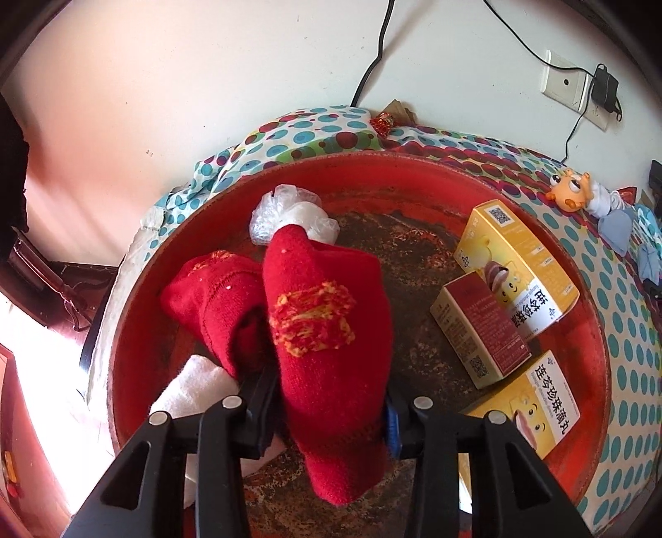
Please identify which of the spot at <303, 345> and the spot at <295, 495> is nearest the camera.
Closer: the spot at <303, 345>
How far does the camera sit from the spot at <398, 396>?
80 mm from the camera.
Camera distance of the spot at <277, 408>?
Roughly 86 mm from the viewpoint.
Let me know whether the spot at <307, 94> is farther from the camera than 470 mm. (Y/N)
N
